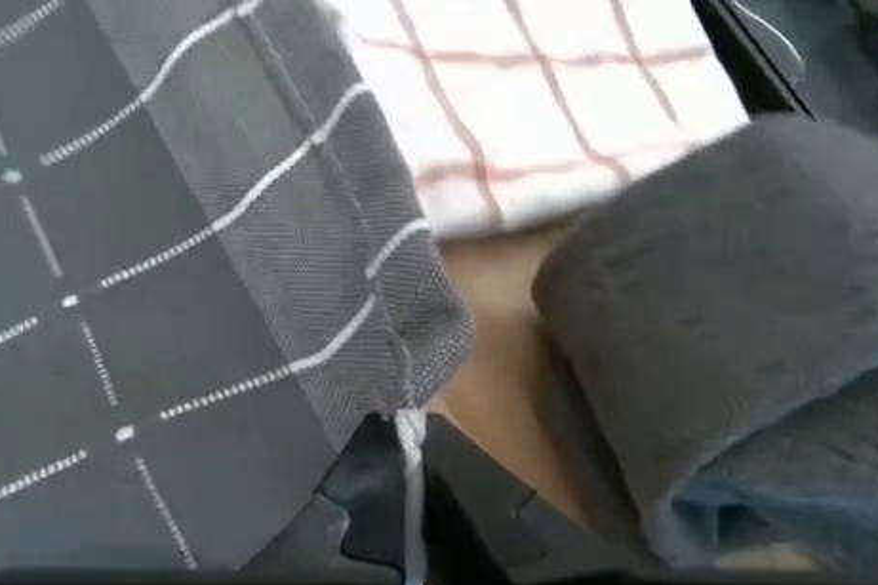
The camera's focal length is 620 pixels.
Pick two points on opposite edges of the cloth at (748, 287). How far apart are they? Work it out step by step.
Actual size ≈ 12.3 cm
Edge pixels: (748, 130), (748, 542)
Size in the image = 542 − 130 = 412 px
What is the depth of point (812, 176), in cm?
16.9
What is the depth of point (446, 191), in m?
0.218
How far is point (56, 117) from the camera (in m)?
0.196
